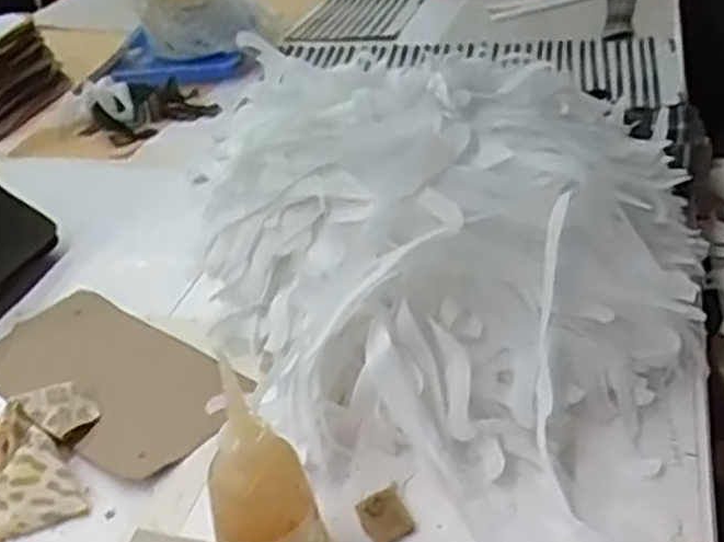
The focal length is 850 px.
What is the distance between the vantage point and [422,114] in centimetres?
67.8

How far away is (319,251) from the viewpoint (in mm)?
652

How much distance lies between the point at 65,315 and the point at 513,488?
43.6 cm

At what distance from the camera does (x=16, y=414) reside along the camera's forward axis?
0.64 meters

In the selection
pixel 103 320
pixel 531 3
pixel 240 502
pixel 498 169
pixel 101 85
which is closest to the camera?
pixel 240 502

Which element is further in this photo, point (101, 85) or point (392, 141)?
point (101, 85)

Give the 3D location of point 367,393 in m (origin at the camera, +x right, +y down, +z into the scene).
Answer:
(0.004, 0.085, 0.594)

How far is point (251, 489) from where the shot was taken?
47.5cm

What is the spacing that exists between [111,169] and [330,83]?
0.36 metres

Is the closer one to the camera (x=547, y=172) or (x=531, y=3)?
(x=547, y=172)

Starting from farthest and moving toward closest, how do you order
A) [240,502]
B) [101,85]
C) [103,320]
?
[101,85]
[103,320]
[240,502]

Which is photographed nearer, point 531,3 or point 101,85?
point 101,85

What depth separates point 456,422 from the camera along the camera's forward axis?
22.72 inches

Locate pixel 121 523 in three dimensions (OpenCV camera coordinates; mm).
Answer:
(-161, 169, 577)

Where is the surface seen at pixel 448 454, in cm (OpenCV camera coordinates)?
(5.8, 12.3, 56.7)

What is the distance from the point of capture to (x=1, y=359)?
0.74 meters

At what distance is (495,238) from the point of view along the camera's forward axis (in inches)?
24.20

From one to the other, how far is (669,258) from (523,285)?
142mm

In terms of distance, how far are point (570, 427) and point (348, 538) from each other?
6.60 inches

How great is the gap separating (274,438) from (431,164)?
0.27 m

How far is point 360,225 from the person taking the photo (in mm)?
650

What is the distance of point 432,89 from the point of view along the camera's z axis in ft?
2.26

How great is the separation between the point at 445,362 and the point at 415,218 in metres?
0.11
